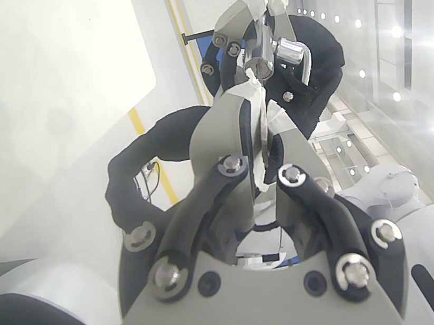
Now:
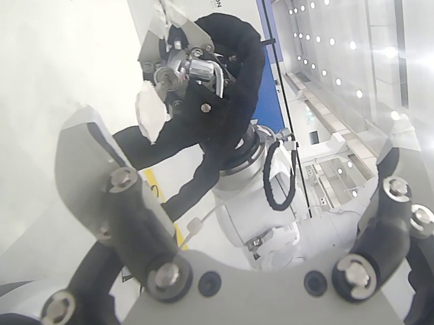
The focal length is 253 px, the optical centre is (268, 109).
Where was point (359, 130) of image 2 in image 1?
[360, 110]
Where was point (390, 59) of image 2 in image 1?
[396, 39]
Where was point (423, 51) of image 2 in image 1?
[430, 32]
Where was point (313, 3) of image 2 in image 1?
out of view
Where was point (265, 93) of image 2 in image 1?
hidden
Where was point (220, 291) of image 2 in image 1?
on the gripper
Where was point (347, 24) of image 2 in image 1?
[353, 1]
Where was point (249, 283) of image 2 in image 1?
on the gripper
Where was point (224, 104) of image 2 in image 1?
moved
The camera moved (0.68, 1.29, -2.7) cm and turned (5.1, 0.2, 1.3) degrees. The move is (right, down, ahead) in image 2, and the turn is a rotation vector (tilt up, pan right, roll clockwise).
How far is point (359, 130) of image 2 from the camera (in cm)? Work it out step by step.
Same point in image 1: (360, 110)
Lens distortion: small
Without the rotation = (360, 110) rotated by (-5.1, -0.2, -1.3) degrees = (360, 130)
Disparity in x = 360 − 359 = 1 px, too small to triangulate
Depth by eye ≈ 653.1 cm
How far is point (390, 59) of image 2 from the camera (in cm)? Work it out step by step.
Same point in image 1: (396, 39)
Lens distortion: small
Without the rotation = (396, 39) rotated by (-5.1, -0.2, -1.3) degrees = (391, 60)
Disparity in x = 391 − 390 = 1 px, too small to triangulate
Depth by eye ≈ 507.3 cm
